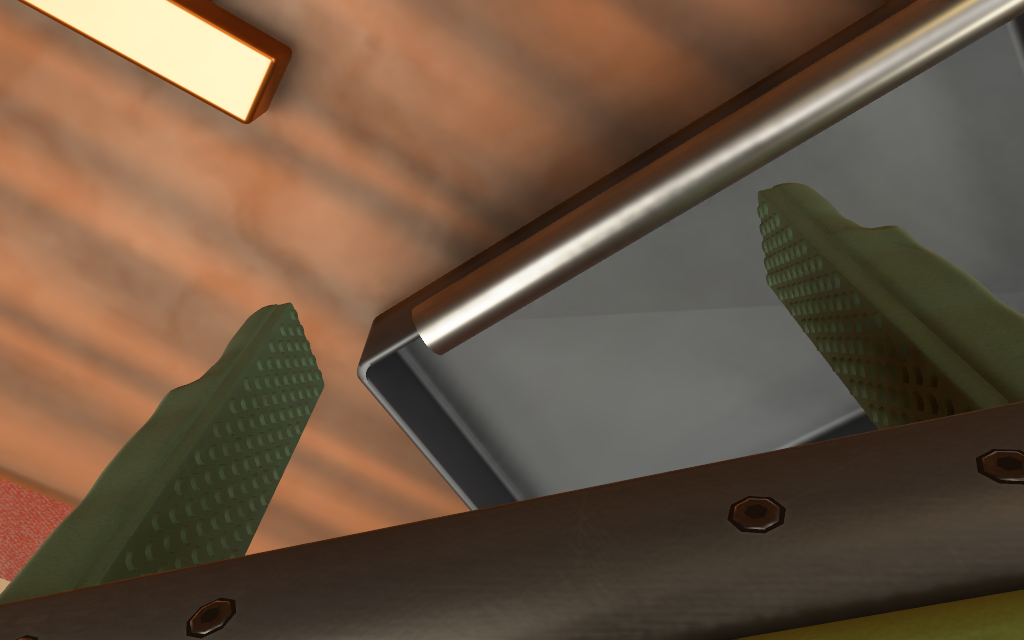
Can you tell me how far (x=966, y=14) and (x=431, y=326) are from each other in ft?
0.498

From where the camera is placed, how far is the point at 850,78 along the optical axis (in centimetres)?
18.8

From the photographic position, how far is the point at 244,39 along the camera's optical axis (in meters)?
0.211

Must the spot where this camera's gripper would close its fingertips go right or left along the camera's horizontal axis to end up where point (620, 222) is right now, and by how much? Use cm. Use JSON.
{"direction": "right", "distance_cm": 2.4}

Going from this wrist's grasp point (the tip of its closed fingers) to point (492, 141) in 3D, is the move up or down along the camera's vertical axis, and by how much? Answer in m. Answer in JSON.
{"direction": "up", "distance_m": 0.049}

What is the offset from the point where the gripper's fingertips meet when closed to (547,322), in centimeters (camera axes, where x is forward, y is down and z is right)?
(8.0, 0.7, 0.8)

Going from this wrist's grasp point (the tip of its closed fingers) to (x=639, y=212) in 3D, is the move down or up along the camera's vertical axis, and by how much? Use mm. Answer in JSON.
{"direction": "up", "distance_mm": 22}

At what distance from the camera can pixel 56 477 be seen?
0.971 feet

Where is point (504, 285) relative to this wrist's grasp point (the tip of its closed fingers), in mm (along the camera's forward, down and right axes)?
(25, -3, -6)

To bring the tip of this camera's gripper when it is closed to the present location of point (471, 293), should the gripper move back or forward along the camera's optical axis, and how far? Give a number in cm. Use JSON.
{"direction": "forward", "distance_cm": 2.8}

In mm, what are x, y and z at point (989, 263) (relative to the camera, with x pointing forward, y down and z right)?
(258, -19, 158)

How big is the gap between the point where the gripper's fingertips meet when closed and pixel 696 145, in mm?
59

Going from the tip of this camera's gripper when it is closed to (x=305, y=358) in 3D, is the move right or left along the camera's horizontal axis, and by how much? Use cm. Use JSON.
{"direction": "left", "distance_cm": 5.3}

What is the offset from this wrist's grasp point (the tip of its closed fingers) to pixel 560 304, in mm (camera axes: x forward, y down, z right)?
(77, 1, 12)

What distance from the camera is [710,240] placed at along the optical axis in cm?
25.4

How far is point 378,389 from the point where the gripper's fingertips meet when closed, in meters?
0.077

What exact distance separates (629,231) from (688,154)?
0.024 meters

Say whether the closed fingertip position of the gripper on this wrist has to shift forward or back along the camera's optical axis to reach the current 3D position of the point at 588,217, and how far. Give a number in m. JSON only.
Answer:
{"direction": "forward", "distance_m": 0.020}

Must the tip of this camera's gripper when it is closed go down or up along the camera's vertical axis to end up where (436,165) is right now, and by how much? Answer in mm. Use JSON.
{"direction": "up", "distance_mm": 42}
